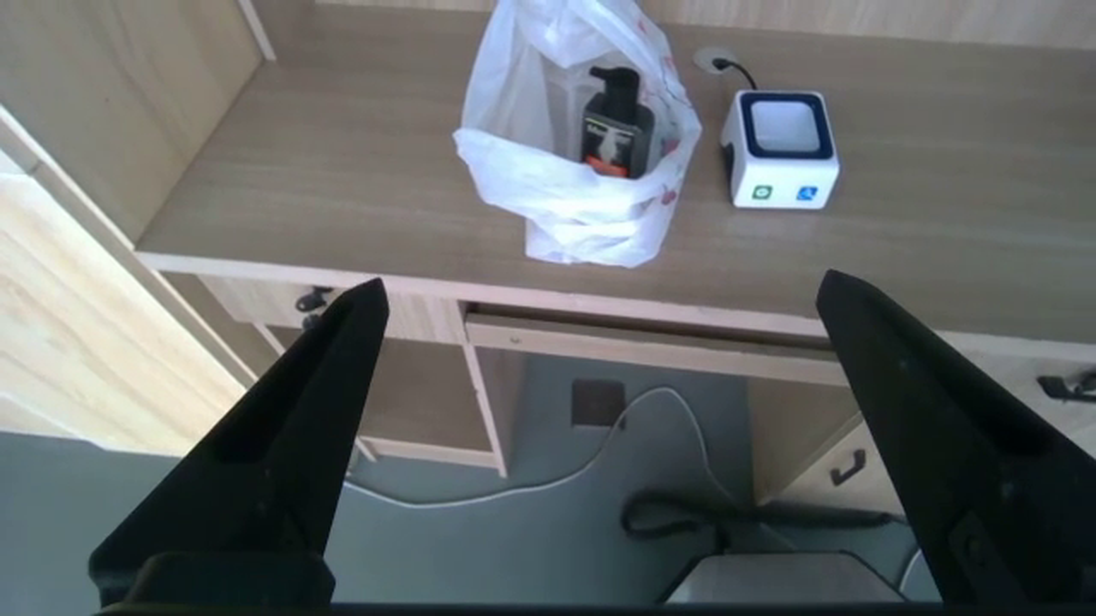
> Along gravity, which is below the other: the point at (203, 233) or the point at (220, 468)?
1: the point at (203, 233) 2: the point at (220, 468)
1
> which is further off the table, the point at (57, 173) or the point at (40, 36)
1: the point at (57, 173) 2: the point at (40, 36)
2
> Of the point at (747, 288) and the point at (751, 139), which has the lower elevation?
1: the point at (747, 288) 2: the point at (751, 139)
1
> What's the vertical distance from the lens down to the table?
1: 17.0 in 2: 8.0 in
1
